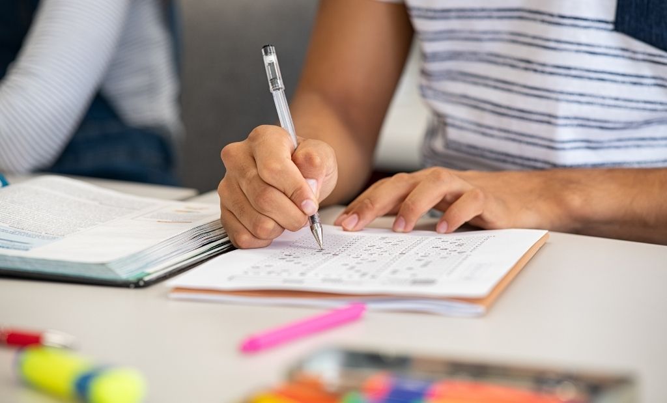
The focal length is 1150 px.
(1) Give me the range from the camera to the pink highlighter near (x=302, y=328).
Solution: 64.0 centimetres
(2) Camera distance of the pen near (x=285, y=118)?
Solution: 82.5 centimetres
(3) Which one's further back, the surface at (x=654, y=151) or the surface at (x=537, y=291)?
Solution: The surface at (x=654, y=151)
